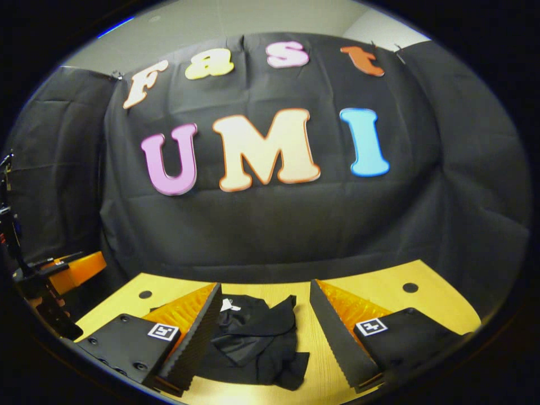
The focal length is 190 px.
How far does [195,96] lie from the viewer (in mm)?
605

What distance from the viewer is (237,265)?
67.9 centimetres

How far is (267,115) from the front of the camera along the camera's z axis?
2.003 ft

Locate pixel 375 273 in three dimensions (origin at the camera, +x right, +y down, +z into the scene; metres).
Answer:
(0.333, 0.239, 0.470)

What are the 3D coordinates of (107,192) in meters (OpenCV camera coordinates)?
(-0.776, -0.082, 0.633)

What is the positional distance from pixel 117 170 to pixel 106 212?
24.9 cm

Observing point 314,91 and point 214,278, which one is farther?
point 214,278

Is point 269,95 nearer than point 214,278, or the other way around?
point 269,95

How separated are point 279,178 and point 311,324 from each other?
0.506 metres

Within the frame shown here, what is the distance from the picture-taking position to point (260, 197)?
2.096 feet

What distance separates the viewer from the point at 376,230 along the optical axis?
0.642m

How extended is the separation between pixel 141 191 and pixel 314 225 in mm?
723

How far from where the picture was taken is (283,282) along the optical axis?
0.687 meters

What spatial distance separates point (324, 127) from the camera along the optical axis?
603mm

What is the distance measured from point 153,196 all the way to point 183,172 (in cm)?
18.2

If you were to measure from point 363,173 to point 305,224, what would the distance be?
303 millimetres

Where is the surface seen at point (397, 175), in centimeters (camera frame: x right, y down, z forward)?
(49.9, -13.4, 59.5)

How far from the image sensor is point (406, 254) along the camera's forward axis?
2.111ft

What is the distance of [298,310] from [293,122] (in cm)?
66.1

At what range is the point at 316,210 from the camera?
0.635m
